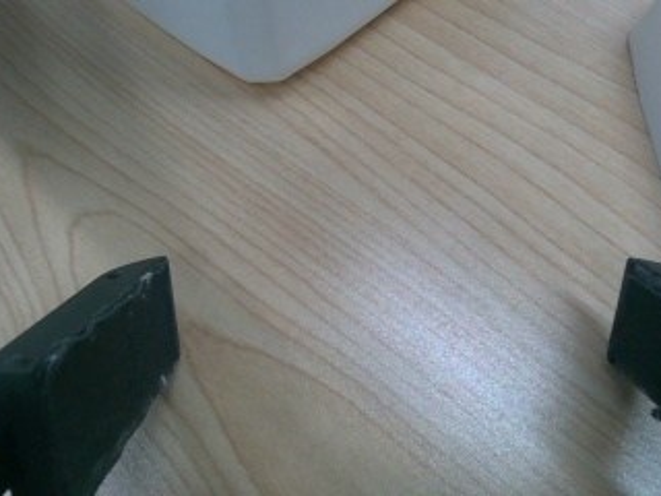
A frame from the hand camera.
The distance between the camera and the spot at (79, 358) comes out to 0.06 m.
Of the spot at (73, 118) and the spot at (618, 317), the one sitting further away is the spot at (73, 118).
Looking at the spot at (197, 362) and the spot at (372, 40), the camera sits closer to the spot at (197, 362).
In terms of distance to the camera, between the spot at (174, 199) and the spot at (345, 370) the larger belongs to the spot at (174, 199).
